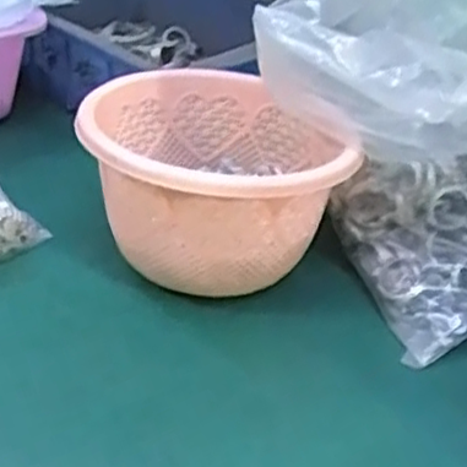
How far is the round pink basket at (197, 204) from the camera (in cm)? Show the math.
Edge pixels: (90, 154), (361, 154)
Physical size ≈ 15.3 cm
Size in pixels = 361 - 90 = 271 px
Focal length ≈ 800 px
Depth = focal length × physical size / size in pixels = 800 × 15.3 / 271 = 45.2 cm
